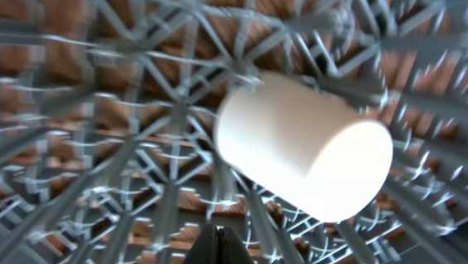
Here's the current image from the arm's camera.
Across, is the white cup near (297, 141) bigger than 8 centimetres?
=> Nope.
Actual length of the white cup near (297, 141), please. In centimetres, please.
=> Approx. 10.4 centimetres.
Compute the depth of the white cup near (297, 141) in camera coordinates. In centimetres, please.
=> Approx. 13.2 centimetres.
